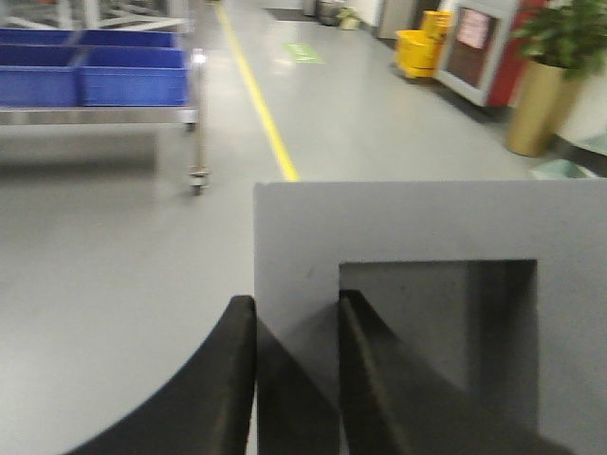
| closer: the spot at column 438, row 127 or the potted plant at column 546, row 96 | potted plant at column 546, row 96 |
| real distance the spot at column 207, row 358 to the spot at column 34, row 239 (feet) | 6 |
| distance from camera to the spot at column 34, row 239 (feet) | 6 |
